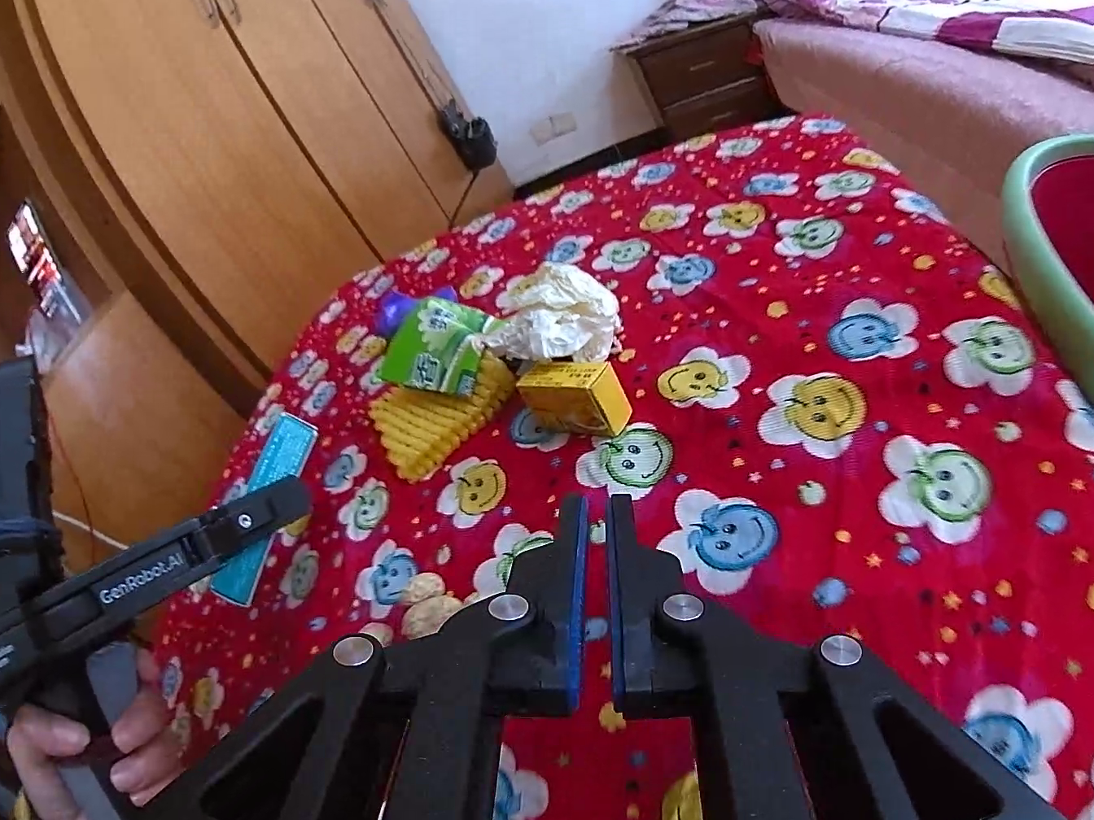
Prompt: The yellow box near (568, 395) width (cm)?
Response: approx. 2.9 centimeters

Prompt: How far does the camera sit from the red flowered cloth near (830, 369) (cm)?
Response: approx. 17.7 centimeters

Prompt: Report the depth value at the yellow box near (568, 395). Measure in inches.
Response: approx. 7.7 inches

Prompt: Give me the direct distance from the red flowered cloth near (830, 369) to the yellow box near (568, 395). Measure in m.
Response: approx. 0.102 meters

